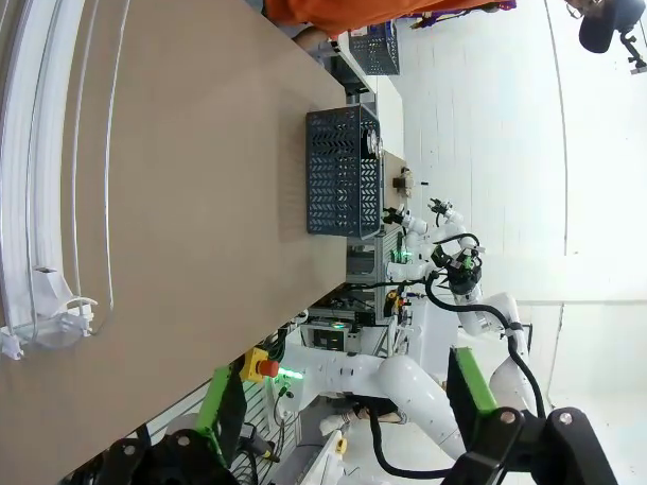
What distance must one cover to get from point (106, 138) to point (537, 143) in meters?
4.359

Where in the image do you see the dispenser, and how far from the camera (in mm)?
(42, 197), 265 mm

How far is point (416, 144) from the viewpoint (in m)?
4.202

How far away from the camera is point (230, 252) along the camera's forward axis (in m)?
0.575

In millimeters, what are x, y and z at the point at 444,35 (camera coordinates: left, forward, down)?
(-1424, 3949, -2447)

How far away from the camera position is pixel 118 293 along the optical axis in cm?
36.4

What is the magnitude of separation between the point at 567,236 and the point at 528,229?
0.475 meters

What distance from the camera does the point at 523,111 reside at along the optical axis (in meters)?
3.734

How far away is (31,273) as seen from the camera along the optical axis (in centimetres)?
25.6

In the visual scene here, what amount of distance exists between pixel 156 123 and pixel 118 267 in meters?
0.171

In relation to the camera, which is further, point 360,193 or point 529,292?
point 529,292

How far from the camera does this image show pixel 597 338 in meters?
3.586

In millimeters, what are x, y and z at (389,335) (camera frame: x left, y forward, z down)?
(-505, 2852, 712)

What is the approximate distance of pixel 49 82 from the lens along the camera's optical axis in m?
0.255

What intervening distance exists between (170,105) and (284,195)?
351 millimetres

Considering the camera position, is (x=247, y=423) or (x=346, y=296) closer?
(x=247, y=423)

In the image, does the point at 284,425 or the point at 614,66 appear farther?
the point at 614,66

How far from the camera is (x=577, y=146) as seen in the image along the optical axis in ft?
11.608
